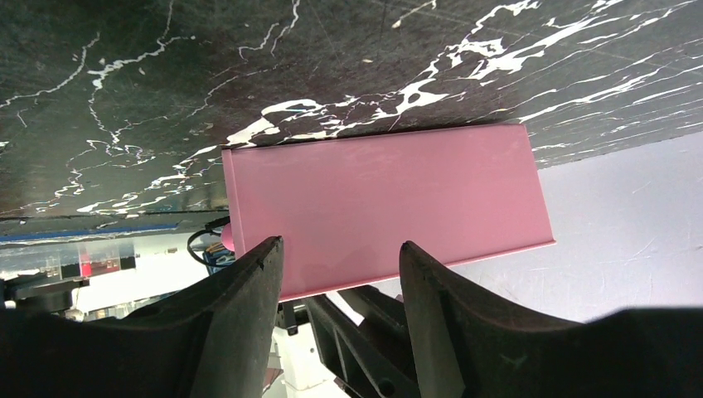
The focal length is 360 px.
Input: depth of the surface at (365, 220)
Reply in plain English.
Output: The surface at (365, 220) has a depth from the camera of 17.3 cm.
Input: depth of the surface at (327, 32)
Reply in plain English.
Output: The surface at (327, 32) has a depth from the camera of 8.7 cm.
Input: depth of the surface at (254, 148)
Reply in plain English.
Output: The surface at (254, 148) has a depth from the camera of 16.9 cm.
Input: depth of the surface at (453, 377)
Reply in plain English.
Output: The surface at (453, 377) has a depth from the camera of 7.5 cm.
Input: depth of the surface at (36, 293)
Reply in plain English.
Output: The surface at (36, 293) has a depth from the camera of 86.7 cm.
